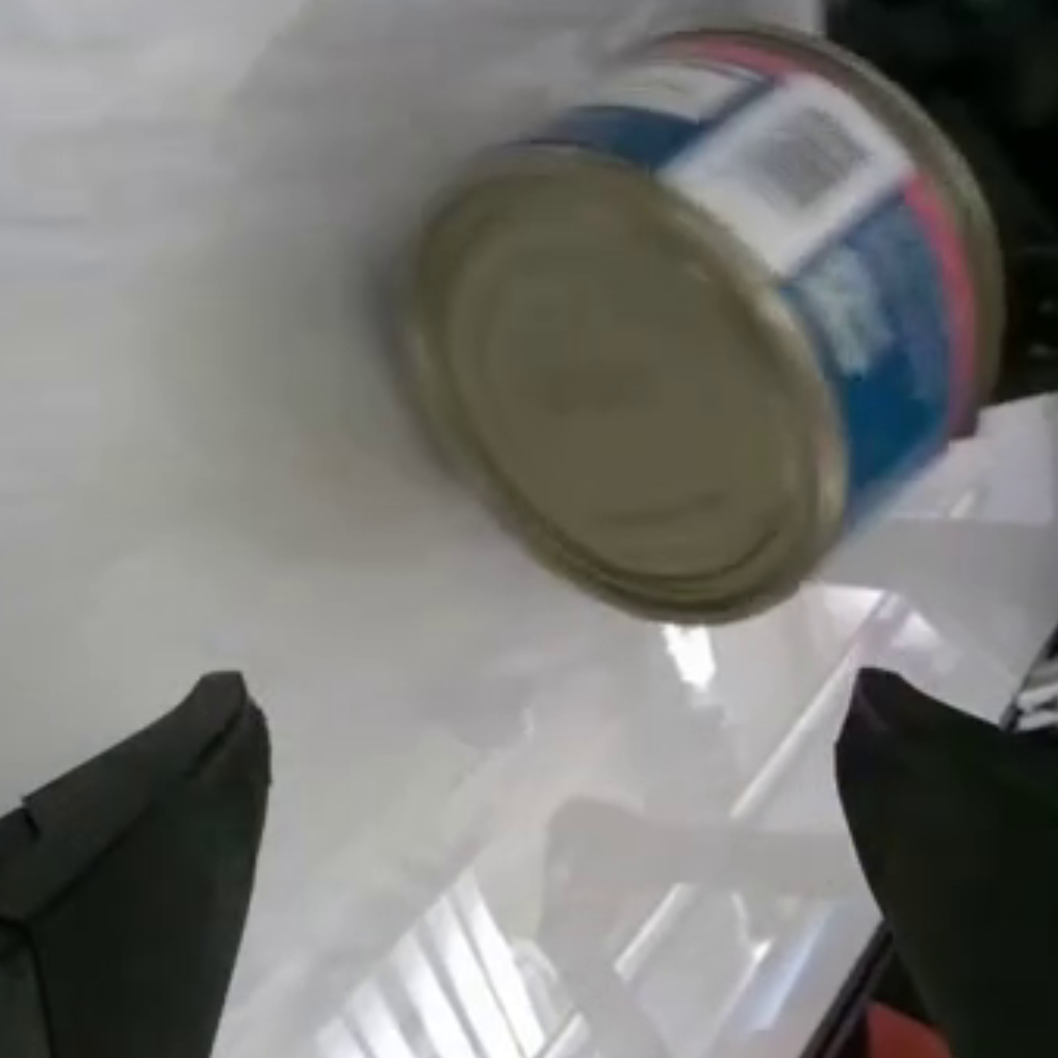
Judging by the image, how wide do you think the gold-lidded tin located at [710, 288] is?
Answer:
3.4 in
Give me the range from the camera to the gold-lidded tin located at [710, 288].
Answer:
5.0 in
